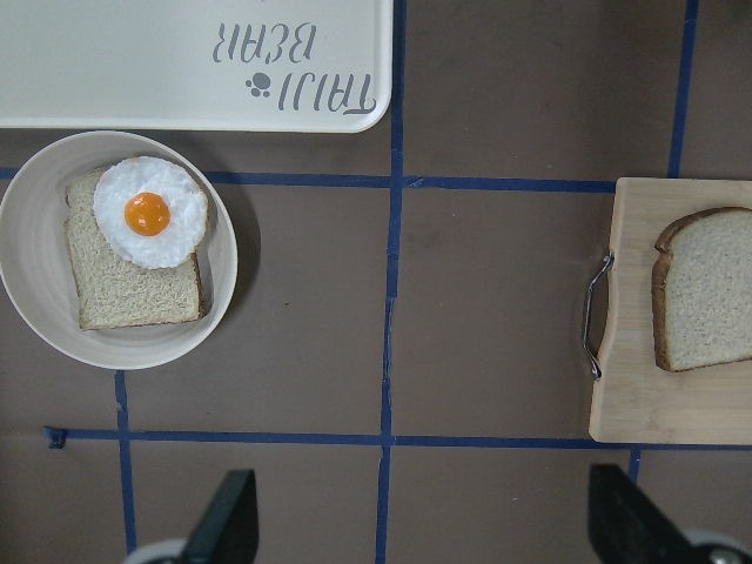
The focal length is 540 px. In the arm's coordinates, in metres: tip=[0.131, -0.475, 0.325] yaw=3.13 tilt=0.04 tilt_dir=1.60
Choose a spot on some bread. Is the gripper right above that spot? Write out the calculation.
Bread: at (703, 264)
Going straight down, the gripper lands at: (392, 297)
Offset right in the image ≈ 0.261 m
Offset up in the image ≈ 0.028 m
Image right, in the arm's axes = (cos(yaw), sin(yaw)) = (cos(3.13), sin(3.13)) = (-1.000, 0.012)
Image up, in the arm's axes = (-sin(yaw), cos(yaw)) = (-0.012, -1.000)
Move = offset right × image right + offset up × image up = 0.261 × (-1.000, 0.012) + 0.028 × (-0.012, -1.000) = (-0.261, -0.025) m
Goal = tip + move = (0.131, -0.475) + (-0.261, -0.025) = (-0.130, -0.500) m
Length of the move = √((-0.261)² + (-0.025)²) = 0.262 m
Lined up (within 0.02 m)? 0.262 ≥ 0.02, so no
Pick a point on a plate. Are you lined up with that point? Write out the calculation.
Plate: at (35, 264)
Going straight down, the gripper lands at: (392, 297)
Offset right in the image ≈ -0.306 m
Offset up in the image ≈ 0.035 m
Image right, in the arm's axes = (cos(yaw), sin(yaw)) = (cos(3.13), sin(3.13)) = (-1.000, 0.012)
Image up, in the arm's axes = (-sin(yaw), cos(yaw)) = (-0.012, -1.000)
Move = offset right × image right + offset up × image up = -0.306 × (-1.000, 0.012) + 0.035 × (-0.012, -1.000) = (0.306, -0.039) m
Goal = tip + move = (0.131, -0.475) + (0.306, -0.039) = (0.437, -0.514) m
Length of the move = √(0.306² + (-0.039)²) = 0.308 m
Lined up (within 0.02 m)? 0.308 ≥ 0.02, so no
